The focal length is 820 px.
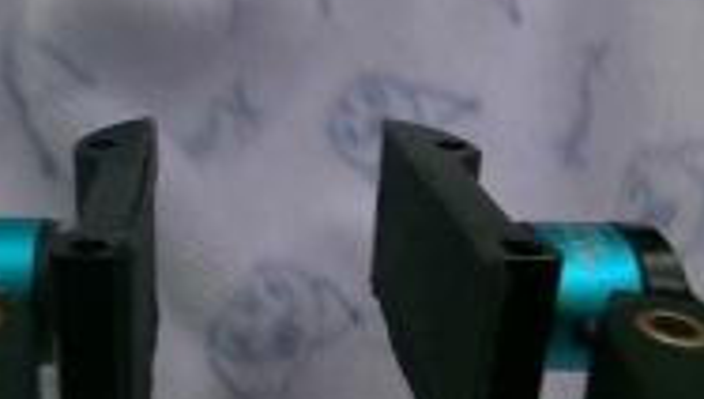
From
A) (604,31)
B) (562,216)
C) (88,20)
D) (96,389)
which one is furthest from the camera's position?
(604,31)

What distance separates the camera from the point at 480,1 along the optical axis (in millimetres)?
178

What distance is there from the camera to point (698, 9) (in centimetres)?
18.8

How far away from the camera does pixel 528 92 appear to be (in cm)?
17.2

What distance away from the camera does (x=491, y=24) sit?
0.581 ft

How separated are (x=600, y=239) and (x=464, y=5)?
0.319 feet

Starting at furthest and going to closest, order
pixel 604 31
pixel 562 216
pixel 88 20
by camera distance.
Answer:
1. pixel 604 31
2. pixel 562 216
3. pixel 88 20

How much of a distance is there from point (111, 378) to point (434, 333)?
34mm

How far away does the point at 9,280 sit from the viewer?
77mm

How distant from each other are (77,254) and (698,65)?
0.484ft

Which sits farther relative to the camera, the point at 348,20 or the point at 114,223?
the point at 348,20

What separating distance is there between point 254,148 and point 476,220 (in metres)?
0.070

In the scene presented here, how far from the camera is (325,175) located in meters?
0.152

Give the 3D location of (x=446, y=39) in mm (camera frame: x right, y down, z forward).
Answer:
(18, -33, 172)

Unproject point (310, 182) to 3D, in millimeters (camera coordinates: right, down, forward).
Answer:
(-8, -3, 150)

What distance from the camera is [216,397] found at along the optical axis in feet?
0.434

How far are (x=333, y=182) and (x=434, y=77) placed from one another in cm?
3.4

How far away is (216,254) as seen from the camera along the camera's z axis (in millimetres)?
132

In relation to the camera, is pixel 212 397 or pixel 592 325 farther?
pixel 212 397

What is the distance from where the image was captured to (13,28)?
0.443ft

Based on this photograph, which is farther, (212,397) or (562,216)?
(562,216)

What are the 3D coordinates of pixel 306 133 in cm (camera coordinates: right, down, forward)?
(-0.9, -1.2, 15.4)

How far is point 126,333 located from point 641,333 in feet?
0.149
